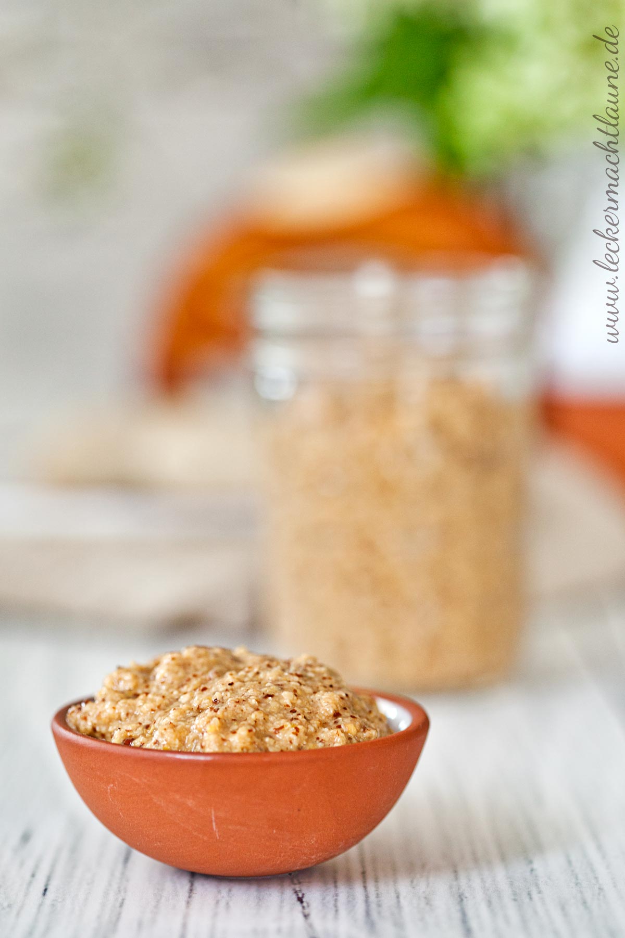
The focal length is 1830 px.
Q: Of the glass jar rim @ (396, 298) and the small brown ceramic bowl @ (246, 796), which lies nearer to the camera?
A: The small brown ceramic bowl
Q: What's larger, the glass jar @ (396, 467) or the glass jar rim @ (396, 298)?
A: The glass jar
Q: What is the real-world size of the bowl rim @ (321, 752) at its longest?
A: 8.1 centimetres
